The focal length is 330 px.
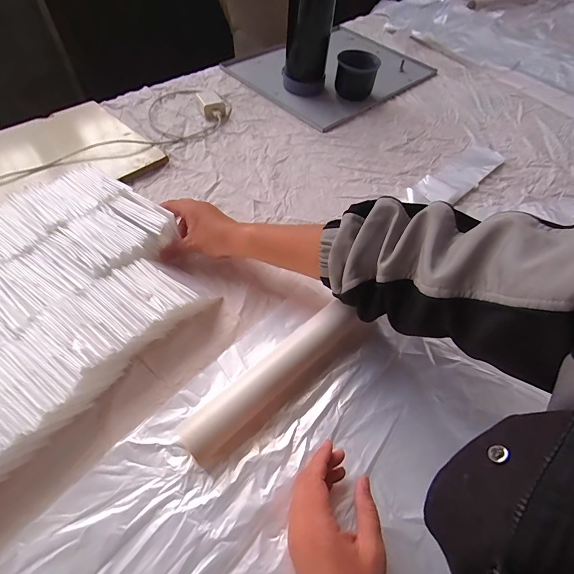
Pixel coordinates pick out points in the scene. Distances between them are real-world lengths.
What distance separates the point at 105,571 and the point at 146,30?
7.237 feet

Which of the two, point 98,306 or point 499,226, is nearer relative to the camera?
point 499,226

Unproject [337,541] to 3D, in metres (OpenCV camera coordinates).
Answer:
(0.037, 0.186, 0.245)

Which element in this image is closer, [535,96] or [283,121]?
[283,121]

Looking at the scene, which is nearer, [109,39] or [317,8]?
[317,8]

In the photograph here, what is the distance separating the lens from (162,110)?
65.9 cm

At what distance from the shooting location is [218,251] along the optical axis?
1.388 feet

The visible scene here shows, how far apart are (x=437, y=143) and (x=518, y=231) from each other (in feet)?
1.726

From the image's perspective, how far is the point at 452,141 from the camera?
68.4 cm

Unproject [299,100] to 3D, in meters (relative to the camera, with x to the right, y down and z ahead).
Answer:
(0.028, -0.399, 0.717)

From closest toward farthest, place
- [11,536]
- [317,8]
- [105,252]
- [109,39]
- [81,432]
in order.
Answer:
[11,536] → [81,432] → [105,252] → [317,8] → [109,39]

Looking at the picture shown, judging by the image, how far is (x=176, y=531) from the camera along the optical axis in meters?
0.284

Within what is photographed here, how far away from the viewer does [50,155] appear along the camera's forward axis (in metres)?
1.614

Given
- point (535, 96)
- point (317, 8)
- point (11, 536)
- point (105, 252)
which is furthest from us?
point (535, 96)

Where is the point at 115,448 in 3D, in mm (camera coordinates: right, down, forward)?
(-162, 152, 315)

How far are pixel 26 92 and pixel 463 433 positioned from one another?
183.4 centimetres

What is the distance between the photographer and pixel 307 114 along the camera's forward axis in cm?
68.8

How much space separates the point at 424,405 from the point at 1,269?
49.1 centimetres

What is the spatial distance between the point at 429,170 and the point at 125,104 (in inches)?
23.50

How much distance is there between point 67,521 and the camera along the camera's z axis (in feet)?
0.922

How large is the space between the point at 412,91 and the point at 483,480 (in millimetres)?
839

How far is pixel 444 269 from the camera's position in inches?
10.16

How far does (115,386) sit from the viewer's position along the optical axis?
1.183ft
